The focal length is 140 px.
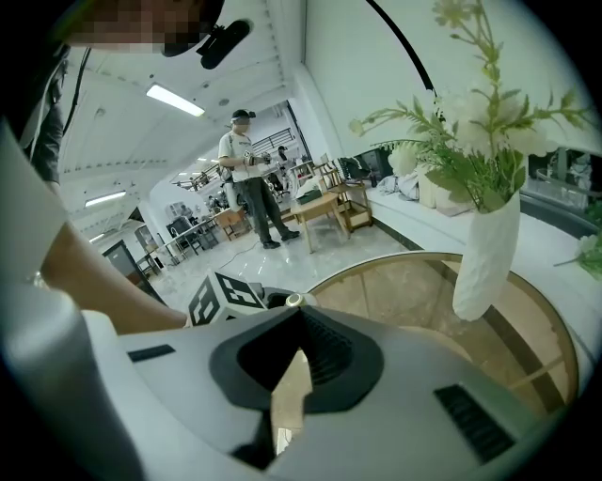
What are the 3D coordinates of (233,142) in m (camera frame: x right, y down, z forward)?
(-0.777, -1.106, 1.374)

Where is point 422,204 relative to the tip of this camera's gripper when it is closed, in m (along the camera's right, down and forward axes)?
(0.672, -0.235, 0.520)

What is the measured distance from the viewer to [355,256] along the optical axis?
3.844 ft

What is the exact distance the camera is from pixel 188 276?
2.401 metres

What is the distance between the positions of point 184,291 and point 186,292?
123 millimetres

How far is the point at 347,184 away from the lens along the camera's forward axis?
4.795 feet

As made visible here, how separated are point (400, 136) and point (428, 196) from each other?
566mm

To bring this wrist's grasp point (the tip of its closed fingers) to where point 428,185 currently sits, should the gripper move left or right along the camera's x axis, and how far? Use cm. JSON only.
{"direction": "right", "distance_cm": 62.0}

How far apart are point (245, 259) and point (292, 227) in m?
0.985

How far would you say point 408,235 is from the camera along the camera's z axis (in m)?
0.888

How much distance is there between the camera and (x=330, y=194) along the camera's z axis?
145.5cm

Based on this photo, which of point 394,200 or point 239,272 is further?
point 239,272

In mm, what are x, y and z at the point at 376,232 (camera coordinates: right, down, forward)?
(776, -53, 1355)

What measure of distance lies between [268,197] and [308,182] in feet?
4.993

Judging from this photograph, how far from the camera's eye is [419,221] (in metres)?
0.703

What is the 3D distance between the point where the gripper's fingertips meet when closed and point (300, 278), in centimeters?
113.8

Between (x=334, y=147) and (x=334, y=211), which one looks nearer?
(x=334, y=211)

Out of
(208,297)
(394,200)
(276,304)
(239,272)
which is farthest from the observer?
(239,272)

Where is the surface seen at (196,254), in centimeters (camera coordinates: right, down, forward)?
(-333.6, 52.6, 391.5)

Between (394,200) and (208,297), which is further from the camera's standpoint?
(394,200)

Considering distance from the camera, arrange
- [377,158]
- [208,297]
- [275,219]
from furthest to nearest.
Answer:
[275,219] > [377,158] > [208,297]

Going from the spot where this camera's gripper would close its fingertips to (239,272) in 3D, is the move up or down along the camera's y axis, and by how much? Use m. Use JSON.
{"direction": "down", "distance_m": 0.403}

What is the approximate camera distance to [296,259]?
1503mm

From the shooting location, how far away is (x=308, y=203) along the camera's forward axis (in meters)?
1.485

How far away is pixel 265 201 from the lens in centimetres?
186.9

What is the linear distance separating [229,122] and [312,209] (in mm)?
3546

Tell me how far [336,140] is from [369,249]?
5.917ft
